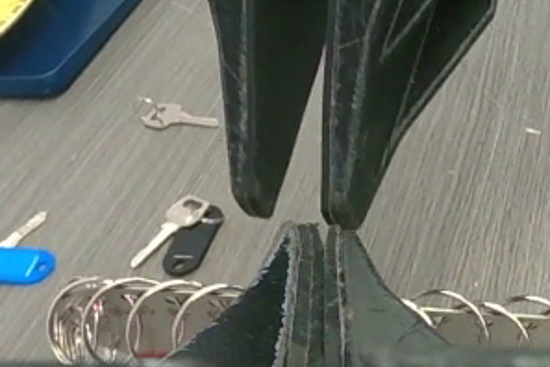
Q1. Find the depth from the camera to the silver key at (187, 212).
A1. Roughly 400 millimetres.

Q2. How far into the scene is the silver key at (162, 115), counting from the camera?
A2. Roughly 471 millimetres.

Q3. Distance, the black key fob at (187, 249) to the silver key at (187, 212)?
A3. Roughly 29 millimetres.

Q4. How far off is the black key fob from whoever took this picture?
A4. Roughly 377 millimetres.

